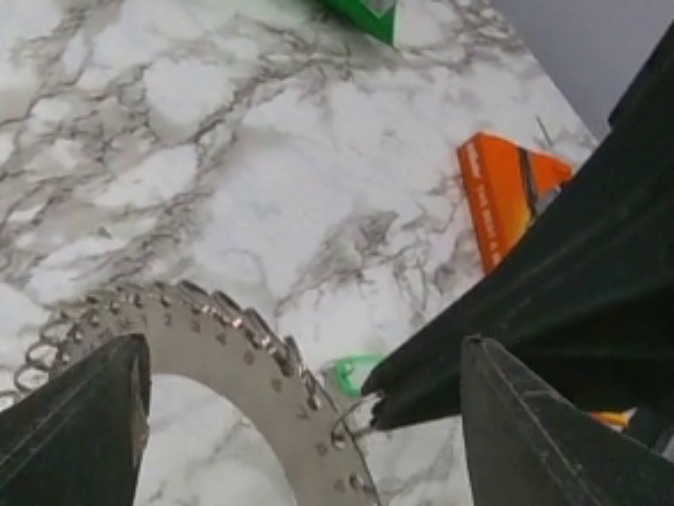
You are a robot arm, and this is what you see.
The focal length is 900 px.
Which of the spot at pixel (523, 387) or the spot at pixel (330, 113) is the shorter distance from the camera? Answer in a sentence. Of the spot at pixel (523, 387) and the spot at pixel (330, 113), the lower depth value goes to the spot at pixel (523, 387).
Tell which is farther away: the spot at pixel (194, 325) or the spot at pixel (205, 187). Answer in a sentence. Of the spot at pixel (194, 325) and the spot at pixel (205, 187), the more distant from the viewpoint is the spot at pixel (205, 187).
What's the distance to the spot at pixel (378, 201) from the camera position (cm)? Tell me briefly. The spot at pixel (378, 201) sits 57.6cm from the camera.
